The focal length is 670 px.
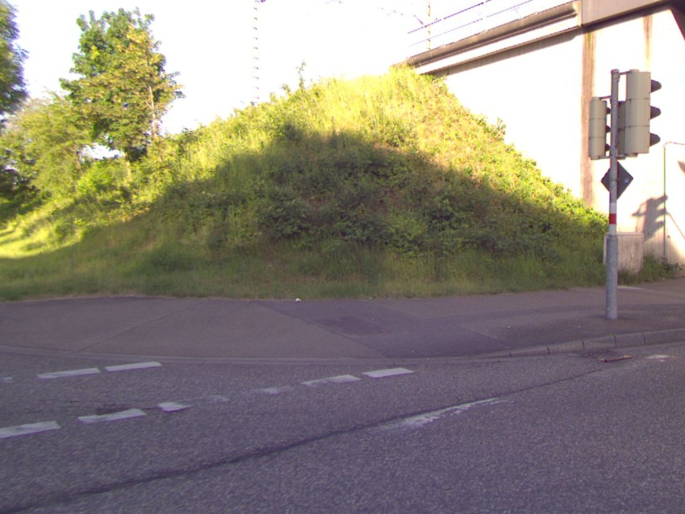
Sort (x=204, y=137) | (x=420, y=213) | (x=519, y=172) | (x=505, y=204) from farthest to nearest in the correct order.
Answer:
(x=204, y=137)
(x=519, y=172)
(x=505, y=204)
(x=420, y=213)

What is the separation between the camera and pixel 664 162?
1511 cm

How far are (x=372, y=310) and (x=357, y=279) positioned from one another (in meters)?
2.42

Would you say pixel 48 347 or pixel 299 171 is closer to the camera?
pixel 48 347

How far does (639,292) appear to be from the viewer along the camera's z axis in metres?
11.9

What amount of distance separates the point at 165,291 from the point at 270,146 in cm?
873

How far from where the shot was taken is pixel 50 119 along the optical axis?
4833cm

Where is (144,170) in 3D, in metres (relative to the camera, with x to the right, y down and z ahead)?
(-8.35, -3.56, 29.05)

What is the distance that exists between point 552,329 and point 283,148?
40.7ft

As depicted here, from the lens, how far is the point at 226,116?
28.7 m

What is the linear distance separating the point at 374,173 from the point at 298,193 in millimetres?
1940

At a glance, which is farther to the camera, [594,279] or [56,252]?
[56,252]

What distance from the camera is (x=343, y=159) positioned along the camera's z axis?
54.3 feet

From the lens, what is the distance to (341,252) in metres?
13.9

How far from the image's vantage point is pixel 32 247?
26491mm

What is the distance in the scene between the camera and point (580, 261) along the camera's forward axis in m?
13.9

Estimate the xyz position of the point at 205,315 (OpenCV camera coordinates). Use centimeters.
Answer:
(-201, 83, 1017)

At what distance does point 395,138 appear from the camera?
59.7ft

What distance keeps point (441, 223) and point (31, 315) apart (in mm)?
8359

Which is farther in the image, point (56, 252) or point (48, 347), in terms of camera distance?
point (56, 252)

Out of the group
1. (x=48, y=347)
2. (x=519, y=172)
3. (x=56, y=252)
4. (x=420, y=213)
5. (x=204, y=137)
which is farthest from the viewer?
(x=204, y=137)

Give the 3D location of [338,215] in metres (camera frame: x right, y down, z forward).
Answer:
(-0.07, -0.89, 14.94)

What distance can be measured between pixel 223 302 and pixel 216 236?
4038 millimetres
